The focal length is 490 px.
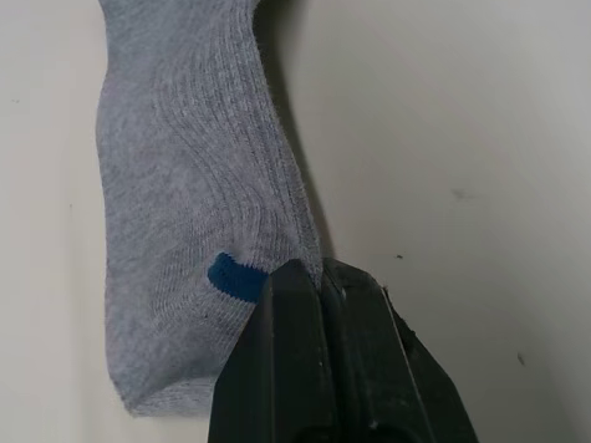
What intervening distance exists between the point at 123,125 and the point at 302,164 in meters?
0.057

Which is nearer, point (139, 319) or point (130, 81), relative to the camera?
point (139, 319)

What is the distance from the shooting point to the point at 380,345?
68 millimetres

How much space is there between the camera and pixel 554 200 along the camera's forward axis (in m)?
0.097

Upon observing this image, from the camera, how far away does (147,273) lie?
0.120 m

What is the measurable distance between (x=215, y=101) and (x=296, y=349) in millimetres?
70

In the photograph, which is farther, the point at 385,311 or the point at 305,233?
the point at 305,233

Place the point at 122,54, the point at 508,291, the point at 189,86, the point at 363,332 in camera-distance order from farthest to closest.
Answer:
1. the point at 122,54
2. the point at 189,86
3. the point at 508,291
4. the point at 363,332

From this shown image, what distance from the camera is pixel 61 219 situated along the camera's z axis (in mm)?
160

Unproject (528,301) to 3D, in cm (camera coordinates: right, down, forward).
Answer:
(4.3, 1.5, 9.4)

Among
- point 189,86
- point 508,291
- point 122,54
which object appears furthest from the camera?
point 122,54

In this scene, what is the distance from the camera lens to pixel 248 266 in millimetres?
99

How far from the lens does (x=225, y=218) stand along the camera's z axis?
0.350 feet

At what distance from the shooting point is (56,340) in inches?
5.82

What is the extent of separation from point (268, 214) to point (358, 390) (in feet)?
0.157

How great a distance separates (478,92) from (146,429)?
0.112 metres

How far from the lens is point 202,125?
116 millimetres

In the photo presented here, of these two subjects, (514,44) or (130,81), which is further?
(130,81)

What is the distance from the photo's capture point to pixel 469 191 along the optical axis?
0.104 metres

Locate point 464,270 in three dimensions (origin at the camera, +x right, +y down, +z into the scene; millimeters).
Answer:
(34, 10, 100)

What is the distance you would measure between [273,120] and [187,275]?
0.131 feet

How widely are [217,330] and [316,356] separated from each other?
3.9 cm

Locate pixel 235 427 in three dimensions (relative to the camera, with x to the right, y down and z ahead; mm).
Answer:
(-7, 25, 60)
